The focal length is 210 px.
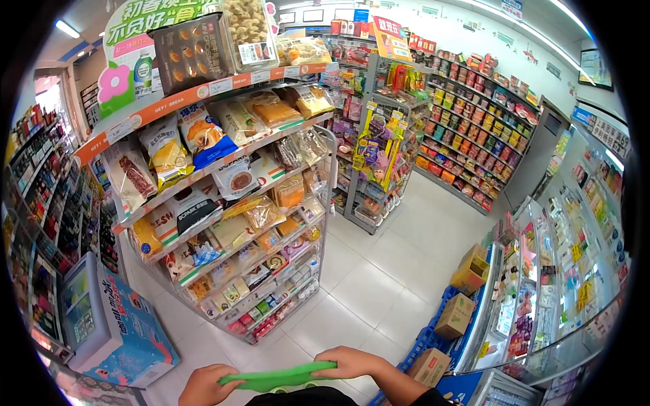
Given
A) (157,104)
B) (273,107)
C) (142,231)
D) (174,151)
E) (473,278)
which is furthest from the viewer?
(473,278)

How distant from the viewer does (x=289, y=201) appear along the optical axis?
74.1cm

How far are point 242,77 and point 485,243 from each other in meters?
2.772

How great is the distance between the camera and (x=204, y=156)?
0.397 m

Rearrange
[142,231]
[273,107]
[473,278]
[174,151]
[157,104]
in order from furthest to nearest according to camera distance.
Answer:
[473,278] → [273,107] → [142,231] → [174,151] → [157,104]

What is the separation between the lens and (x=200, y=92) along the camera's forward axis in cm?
30.1

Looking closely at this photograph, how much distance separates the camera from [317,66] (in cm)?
48.2

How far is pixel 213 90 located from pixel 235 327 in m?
1.109

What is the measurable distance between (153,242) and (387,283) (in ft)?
6.332

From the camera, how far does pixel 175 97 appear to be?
0.877 ft

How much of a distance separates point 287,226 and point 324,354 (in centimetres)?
58.8

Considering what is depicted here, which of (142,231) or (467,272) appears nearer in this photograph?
(142,231)

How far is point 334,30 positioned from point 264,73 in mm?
3092

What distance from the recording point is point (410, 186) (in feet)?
7.992

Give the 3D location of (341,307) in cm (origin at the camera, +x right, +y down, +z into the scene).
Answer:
(17.3, 80.2, 149.0)

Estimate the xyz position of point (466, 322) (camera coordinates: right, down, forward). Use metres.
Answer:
(1.133, 0.900, 1.107)

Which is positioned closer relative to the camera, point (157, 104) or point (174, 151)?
point (157, 104)

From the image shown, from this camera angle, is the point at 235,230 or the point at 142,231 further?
the point at 235,230

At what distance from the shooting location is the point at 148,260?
379mm

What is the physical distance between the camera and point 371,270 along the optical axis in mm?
1950

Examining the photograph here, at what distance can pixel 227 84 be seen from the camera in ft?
1.094

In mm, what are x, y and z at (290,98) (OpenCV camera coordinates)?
(-94, -351, 618)

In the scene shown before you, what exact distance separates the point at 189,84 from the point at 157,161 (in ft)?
0.555
